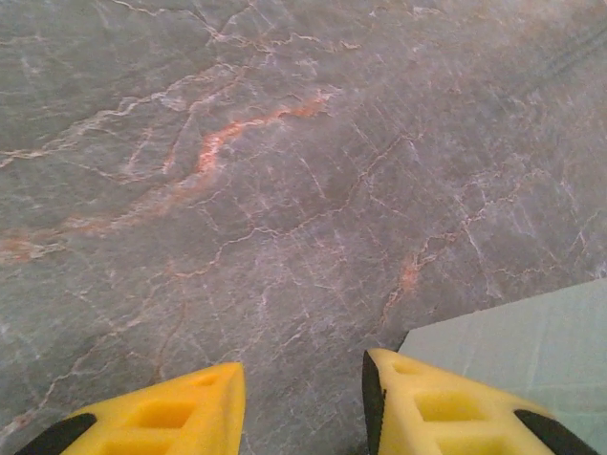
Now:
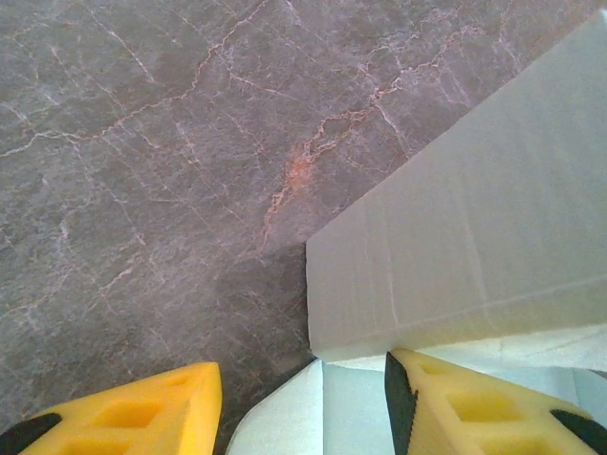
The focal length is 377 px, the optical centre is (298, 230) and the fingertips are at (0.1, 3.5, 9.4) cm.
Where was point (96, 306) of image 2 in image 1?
[276, 357]
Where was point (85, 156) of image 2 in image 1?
[280, 247]
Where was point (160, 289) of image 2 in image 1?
[315, 352]
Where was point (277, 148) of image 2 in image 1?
[396, 257]
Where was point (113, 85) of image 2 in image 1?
[300, 197]
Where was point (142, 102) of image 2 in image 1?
[316, 212]
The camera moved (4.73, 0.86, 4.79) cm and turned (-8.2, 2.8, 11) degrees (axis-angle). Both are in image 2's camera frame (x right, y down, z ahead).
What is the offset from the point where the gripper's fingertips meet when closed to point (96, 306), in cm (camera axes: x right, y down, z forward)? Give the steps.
Match in image 1: (276, 357)
Lens distortion: small
With the camera's turn undone = (276, 357) rotated by (8.2, -2.8, -11) degrees = (277, 303)
Parallax in x = 277 - 96 = 181 px
Pixels from centre = 277 - 298 = -21 px
Depth = (focal length * move right - pixels from centre * move ahead) / parallax = (377 * 4.73 - (-21) * 4.79) / 181 = (1783.21 - (-100.59)) / 181 = 1883.8 / 181 = 10.4 cm
Right of the camera = (x - centre x) * depth / focal length = (96 - 298) * 10.4 / 377 = -5.6 cm
Down from the camera = (y - centre y) * depth / focal length = (306 - 230) * 10.4 / 377 = 2.1 cm
From the fingertips = (right, down, depth) - fingertips = (-5.6, 2.1, 10.4) - (0.1, 3.5, 9.4) = (-5.7, -1.4, 1.0) cm
Between the fingers? no
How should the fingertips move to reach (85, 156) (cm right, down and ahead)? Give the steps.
Match in image 1: (280, 247)
Lens distortion: small
With the camera's turn undone = (280, 247) rotated by (8.2, -2.8, -11) degrees = (260, 198)
Parallax in x = 260 - 85 = 175 px
Pixels from centre = 260 - 298 = -38 px
Depth = (focal length * move right - pixels from centre * move ahead) / parallax = (377 * 4.73 - (-38) * 4.79) / 175 = (1783.21 - (-182.02)) / 175 = 1965.23 / 175 = 11.2 cm
Right of the camera = (x - centre x) * depth / focal length = (85 - 298) * 11.2 / 377 = -6.3 cm
Down from the camera = (y - centre y) * depth / focal length = (156 - 230) * 11.2 / 377 = -2.2 cm
From the fingertips = (right, down, depth) - fingertips = (-6.3, -2.2, 11.2) - (0.1, 3.5, 9.4) = (-6.4, -5.7, 1.8) cm
Between the fingers? no
